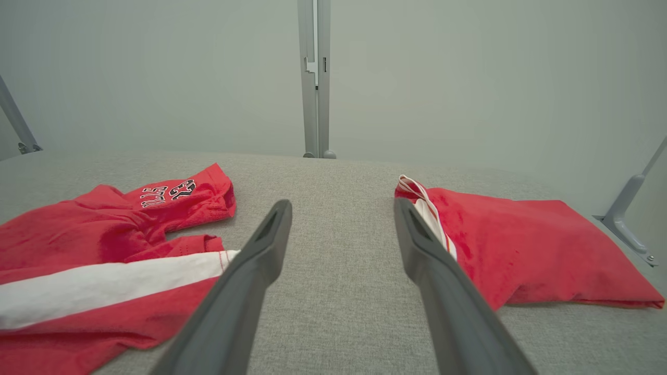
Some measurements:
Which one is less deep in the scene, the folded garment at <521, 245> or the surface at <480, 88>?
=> Going with the folded garment at <521, 245>.
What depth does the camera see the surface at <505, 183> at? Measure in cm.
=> It's 40.9 cm away.
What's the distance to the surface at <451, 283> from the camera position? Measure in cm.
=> About 6.8 cm.
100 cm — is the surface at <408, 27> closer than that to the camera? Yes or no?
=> Yes.
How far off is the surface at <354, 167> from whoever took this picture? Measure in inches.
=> It's roughly 16.7 in from the lens.
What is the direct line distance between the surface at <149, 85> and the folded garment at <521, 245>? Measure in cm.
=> Around 93.5 cm.
